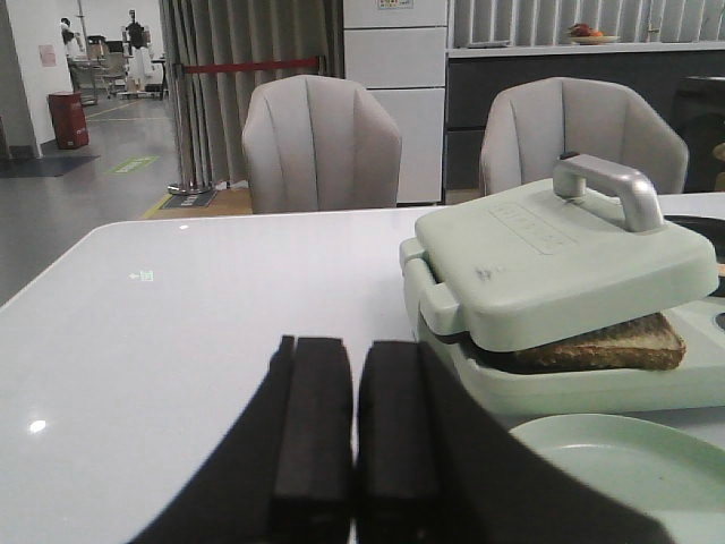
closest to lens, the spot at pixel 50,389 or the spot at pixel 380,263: spot at pixel 50,389
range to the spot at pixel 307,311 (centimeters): 57.9
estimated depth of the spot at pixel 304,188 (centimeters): 176.8
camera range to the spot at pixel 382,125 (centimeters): 170.9
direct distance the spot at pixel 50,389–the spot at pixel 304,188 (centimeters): 134.4
